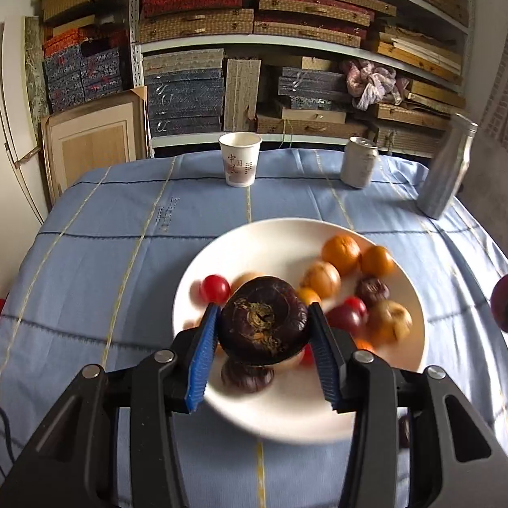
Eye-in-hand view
Confirm or deny: the paper cup located at [240, 147] is wider than 90 mm. Reply YES or NO. -> NO
Judging by the image, how wide do you think the dark brown wrinkled fruit located at [265, 316] is? -> about 41 mm
